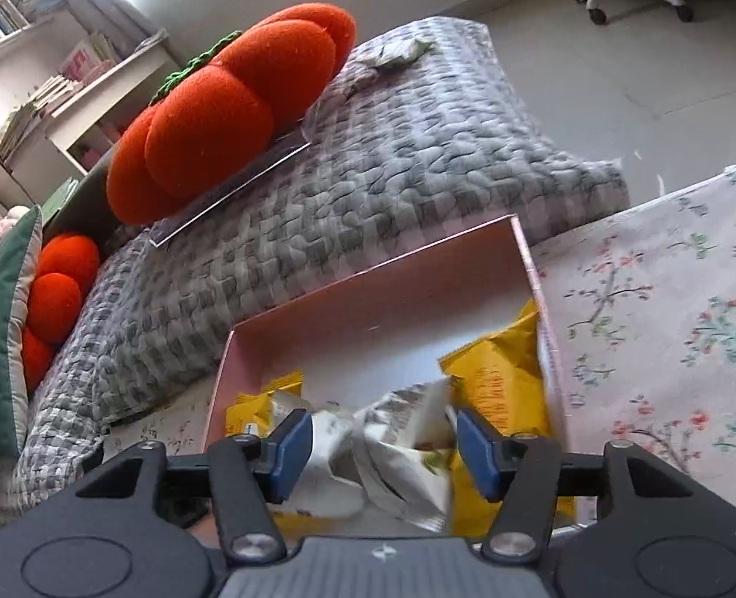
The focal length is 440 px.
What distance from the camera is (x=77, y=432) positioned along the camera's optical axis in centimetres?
44.1

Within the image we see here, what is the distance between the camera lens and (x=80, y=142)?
139.6 centimetres

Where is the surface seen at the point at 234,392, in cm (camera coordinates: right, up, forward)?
(-10.9, -7.6, 34.1)

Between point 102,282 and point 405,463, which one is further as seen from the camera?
point 102,282

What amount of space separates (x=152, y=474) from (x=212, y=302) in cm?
32.6

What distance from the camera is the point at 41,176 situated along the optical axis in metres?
1.074

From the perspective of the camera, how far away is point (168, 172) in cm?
39.4

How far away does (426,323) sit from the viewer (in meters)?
0.310

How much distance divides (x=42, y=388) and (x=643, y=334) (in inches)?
29.09

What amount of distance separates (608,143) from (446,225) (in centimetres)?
74.4

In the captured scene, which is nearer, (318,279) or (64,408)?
(318,279)

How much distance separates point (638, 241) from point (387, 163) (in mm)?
200

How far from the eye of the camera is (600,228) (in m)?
0.277

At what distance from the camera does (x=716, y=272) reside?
209 millimetres

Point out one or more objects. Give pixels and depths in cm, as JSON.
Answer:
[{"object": "floral cloth", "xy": [709, 329], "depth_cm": 19.4}, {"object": "crumpled white packet", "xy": [404, 446], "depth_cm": 19.8}, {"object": "yellow packet", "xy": [504, 381], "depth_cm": 19.5}]

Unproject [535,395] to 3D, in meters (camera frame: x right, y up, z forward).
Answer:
(0.079, -0.045, 0.191)

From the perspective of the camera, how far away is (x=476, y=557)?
53 mm

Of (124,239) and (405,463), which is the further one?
(124,239)
